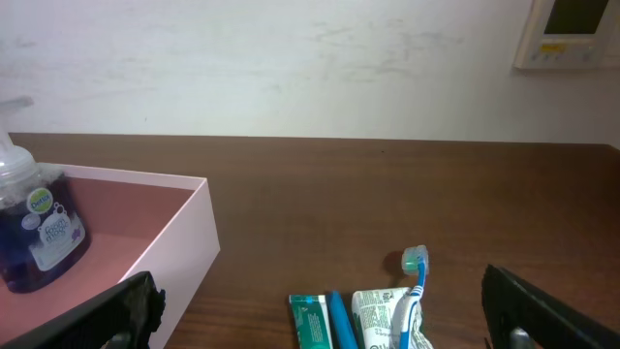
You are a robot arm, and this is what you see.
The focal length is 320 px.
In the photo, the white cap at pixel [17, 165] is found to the left of the gripper.
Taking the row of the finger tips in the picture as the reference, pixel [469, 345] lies below it.
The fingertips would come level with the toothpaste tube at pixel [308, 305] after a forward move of 0.131 meters.
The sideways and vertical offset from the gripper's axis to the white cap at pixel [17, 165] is 0.249 meters to the left and 0.033 meters down.
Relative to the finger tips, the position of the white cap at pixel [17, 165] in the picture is higher.
